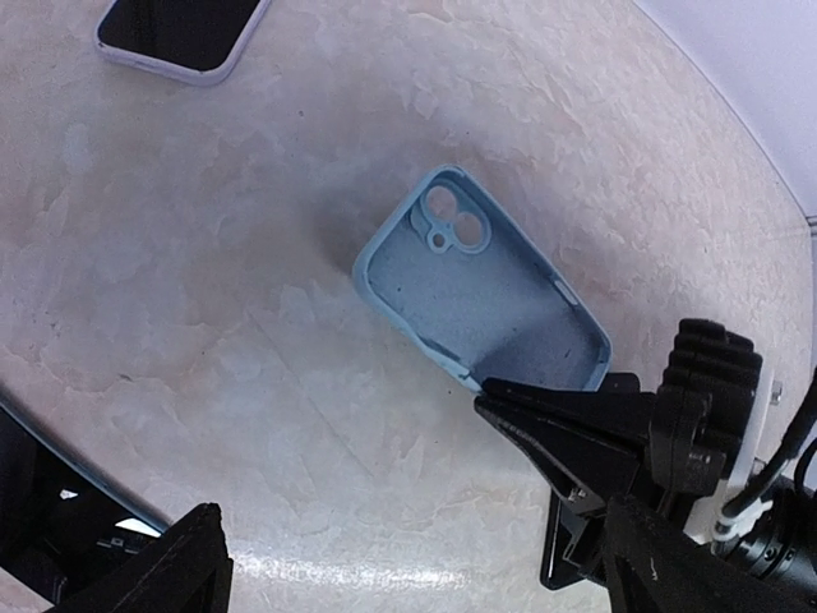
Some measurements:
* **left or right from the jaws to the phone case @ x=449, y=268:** right
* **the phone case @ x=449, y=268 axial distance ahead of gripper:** 0.126m
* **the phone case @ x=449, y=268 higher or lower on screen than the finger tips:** higher
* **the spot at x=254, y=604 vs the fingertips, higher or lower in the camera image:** lower
